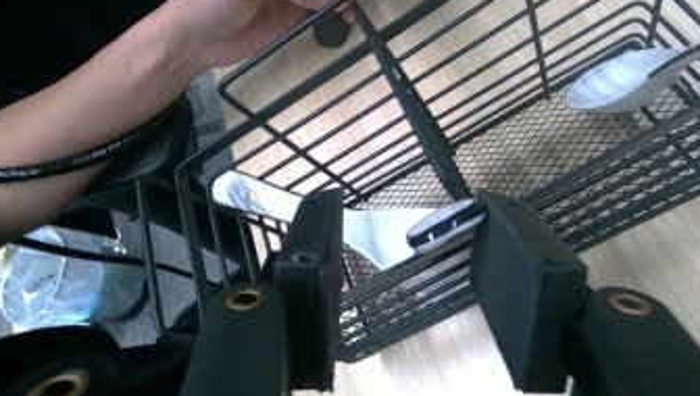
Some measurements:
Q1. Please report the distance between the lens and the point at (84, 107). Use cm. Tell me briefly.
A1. Looking through the camera, the point at (84, 107) is about 31.8 centimeters away.

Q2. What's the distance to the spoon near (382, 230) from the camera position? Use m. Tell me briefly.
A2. The spoon near (382, 230) is at a depth of 0.211 meters.

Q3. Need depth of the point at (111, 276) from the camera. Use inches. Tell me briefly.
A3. Along the camera's viewing axis, the point at (111, 276) is 45.1 inches out.

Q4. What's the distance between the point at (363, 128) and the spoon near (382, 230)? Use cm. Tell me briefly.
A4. Measured point to point, the point at (363, 128) and the spoon near (382, 230) are 11.4 centimeters apart.

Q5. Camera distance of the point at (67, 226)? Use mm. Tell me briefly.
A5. From the lens, the point at (67, 226) is about 1062 millimeters away.

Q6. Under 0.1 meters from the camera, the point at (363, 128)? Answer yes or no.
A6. No.

